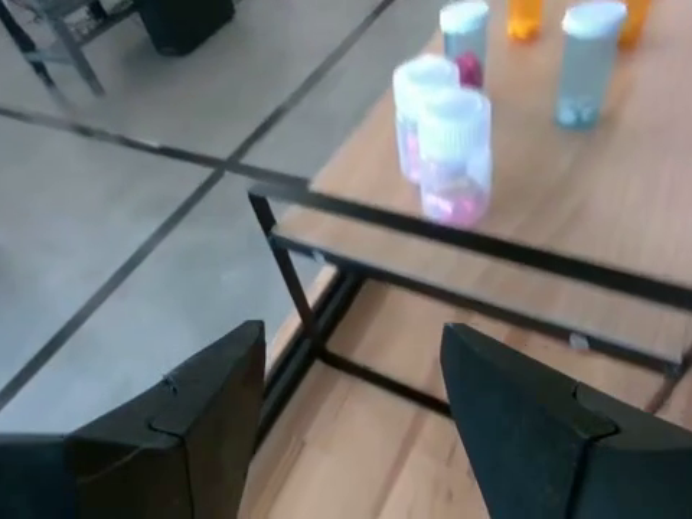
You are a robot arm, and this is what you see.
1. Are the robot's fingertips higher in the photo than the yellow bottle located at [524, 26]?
No
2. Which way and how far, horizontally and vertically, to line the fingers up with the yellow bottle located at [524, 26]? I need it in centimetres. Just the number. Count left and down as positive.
-13.5, -10.2
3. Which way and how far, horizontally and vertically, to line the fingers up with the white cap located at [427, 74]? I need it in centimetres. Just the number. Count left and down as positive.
-4.2, -6.5
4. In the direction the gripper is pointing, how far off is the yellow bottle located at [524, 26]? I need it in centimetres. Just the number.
27.5
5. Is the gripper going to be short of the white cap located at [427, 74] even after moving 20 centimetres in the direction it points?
No
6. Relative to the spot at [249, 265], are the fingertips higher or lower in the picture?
Lower
